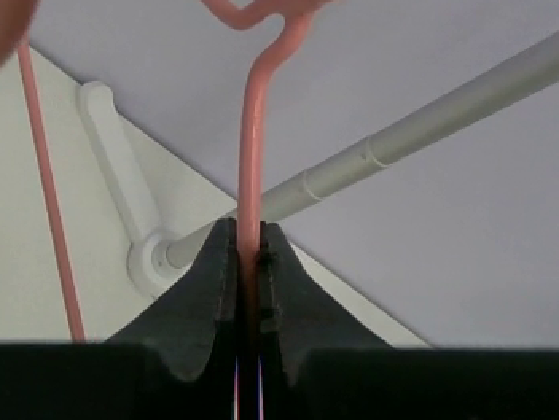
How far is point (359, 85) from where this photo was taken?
1.644ft

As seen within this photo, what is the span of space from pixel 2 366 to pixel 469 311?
2.454 feet

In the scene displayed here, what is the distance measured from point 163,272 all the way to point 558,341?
0.460 metres

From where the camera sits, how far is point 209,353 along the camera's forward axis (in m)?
0.076

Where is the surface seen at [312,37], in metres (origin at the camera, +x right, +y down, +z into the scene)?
(0.026, -0.134, 0.475)

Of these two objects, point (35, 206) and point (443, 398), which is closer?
point (443, 398)

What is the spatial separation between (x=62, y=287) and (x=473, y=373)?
554mm

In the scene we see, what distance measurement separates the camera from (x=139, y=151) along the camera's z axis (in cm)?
63.6

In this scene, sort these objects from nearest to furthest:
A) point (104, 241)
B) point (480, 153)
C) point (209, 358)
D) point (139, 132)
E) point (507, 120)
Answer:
point (209, 358), point (507, 120), point (480, 153), point (104, 241), point (139, 132)

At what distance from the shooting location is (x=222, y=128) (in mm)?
605

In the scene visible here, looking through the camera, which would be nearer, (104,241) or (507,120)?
(507,120)

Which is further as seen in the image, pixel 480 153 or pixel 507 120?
pixel 480 153

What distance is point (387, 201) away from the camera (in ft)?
2.020

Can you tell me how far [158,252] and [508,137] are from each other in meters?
0.325

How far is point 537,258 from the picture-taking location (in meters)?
0.614

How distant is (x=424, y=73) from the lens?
1.546 ft

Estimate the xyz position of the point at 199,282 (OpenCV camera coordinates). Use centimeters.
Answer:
(-1.3, 1.2, 10.5)

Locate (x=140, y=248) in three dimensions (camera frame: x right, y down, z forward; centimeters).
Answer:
(-13.1, 3.6, 58.6)

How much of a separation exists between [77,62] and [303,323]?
56.8cm

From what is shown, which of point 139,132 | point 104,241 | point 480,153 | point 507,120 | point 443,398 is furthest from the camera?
point 139,132

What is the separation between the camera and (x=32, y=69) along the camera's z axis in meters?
0.587

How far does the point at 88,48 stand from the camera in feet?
1.875

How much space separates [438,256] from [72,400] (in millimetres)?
658
